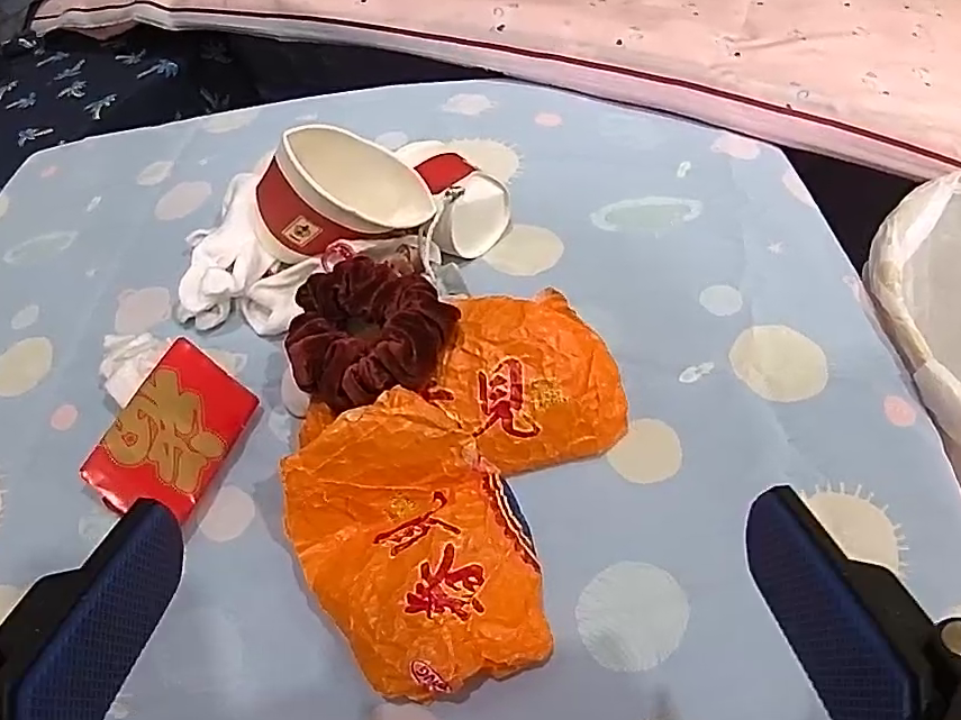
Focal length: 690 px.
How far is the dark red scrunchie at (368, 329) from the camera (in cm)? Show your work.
Real size: about 7.1 cm
Opposite edges: (327, 408), (403, 265)
Size in the image = sqrt((403 - 327)^2 + (408 - 265)^2) = 162 px
Distance = focal length * real size / size in the image = 690 * 7.1 / 162 = 30.2 cm
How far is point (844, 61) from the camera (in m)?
0.483
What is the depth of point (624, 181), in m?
0.447
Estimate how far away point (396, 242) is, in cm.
36.0
